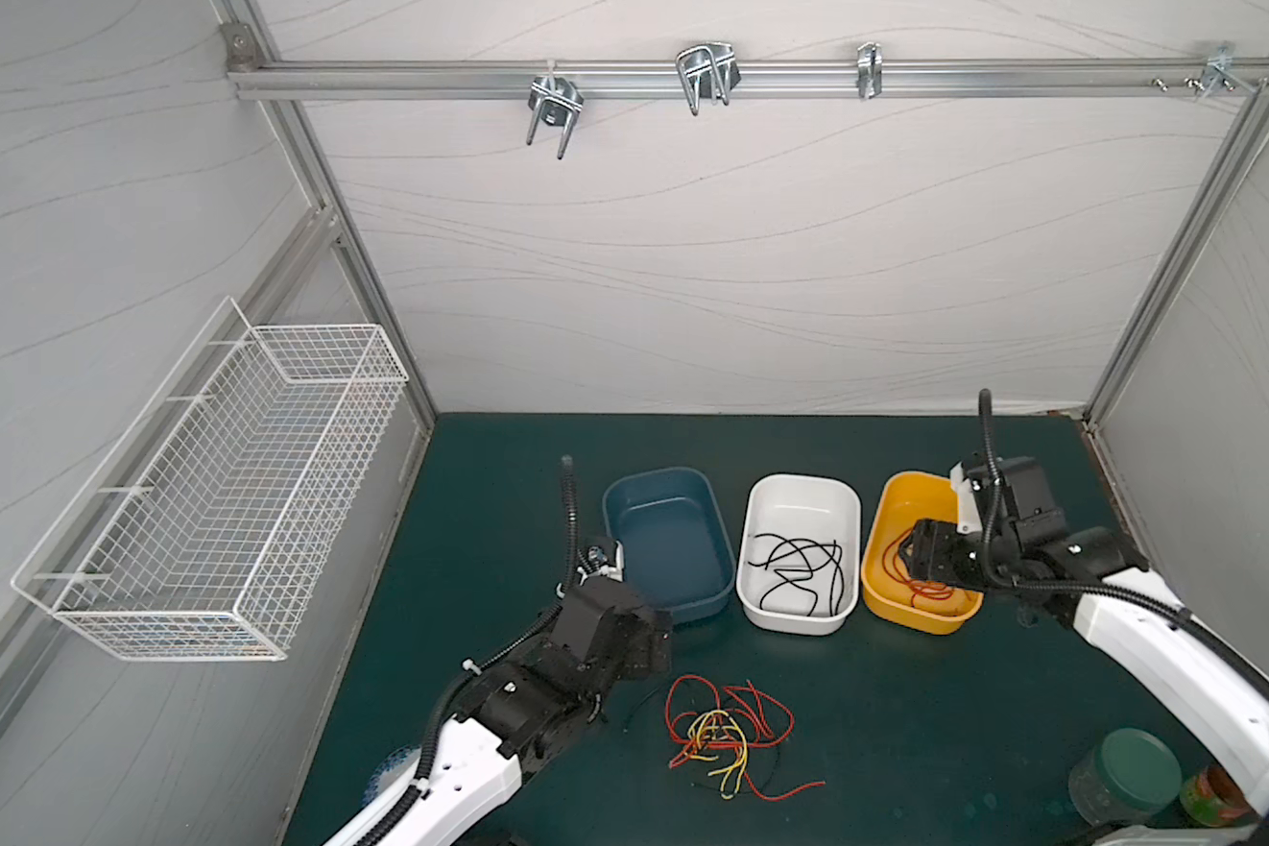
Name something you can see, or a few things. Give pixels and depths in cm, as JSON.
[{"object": "black cable", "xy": [795, 561], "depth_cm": 104.2}, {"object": "aluminium crossbar", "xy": [756, 72], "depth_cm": 80.4}, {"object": "white plastic bin", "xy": [798, 545], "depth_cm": 105.1}, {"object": "white wire basket", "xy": [214, 522], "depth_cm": 69.4}]
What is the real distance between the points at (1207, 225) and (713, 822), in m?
1.024
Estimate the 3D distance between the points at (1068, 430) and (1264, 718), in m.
0.866
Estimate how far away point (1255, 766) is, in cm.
44.9
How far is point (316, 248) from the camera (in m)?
0.886
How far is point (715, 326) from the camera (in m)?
1.125
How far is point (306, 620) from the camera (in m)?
0.629
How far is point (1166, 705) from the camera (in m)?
0.512
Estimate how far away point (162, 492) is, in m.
0.647
